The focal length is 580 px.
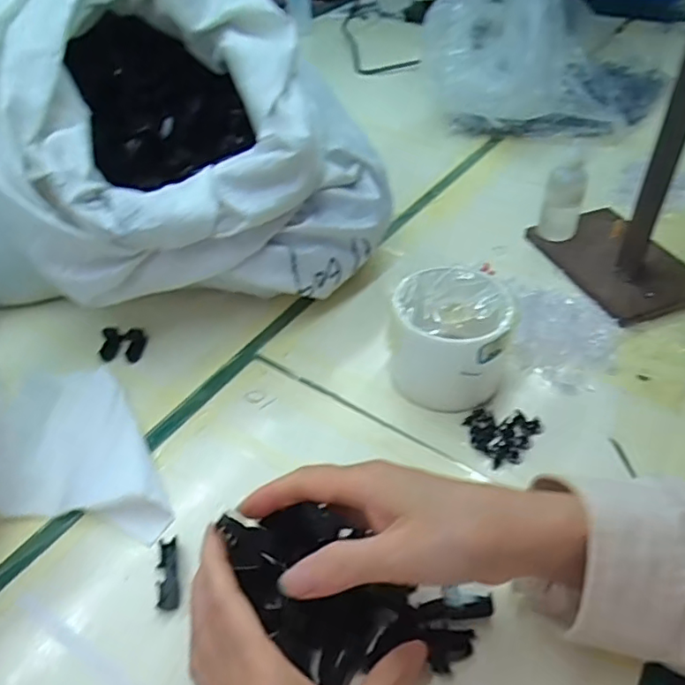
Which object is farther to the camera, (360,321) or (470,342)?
(360,321)

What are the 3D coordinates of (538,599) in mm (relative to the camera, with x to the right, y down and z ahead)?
(105, 138, 310)

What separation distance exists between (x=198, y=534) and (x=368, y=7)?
1144 mm

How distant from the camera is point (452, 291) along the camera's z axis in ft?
1.375

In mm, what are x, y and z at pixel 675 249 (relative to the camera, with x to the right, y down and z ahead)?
(317, -88, 547)

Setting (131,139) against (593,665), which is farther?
(131,139)

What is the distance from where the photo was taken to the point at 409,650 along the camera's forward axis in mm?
286

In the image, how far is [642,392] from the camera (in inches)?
17.24

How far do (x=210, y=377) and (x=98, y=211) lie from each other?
152 millimetres

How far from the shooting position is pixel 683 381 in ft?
1.457

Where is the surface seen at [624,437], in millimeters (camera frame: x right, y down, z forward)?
(199, 67, 408)

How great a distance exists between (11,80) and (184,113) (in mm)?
227

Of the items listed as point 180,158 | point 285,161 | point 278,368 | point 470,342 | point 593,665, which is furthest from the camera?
point 180,158

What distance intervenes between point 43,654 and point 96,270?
23.8 cm

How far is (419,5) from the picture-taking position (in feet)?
3.527

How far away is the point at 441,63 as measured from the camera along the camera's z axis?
725mm

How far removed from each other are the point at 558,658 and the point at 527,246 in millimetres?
385

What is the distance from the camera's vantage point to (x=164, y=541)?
0.357 meters

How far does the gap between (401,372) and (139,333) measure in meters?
0.228

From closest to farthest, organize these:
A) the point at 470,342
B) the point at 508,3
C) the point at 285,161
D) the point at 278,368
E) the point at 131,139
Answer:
the point at 470,342 < the point at 285,161 < the point at 278,368 < the point at 131,139 < the point at 508,3

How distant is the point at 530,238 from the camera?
581mm

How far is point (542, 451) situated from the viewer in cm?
40.0

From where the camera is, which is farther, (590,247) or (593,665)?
(590,247)
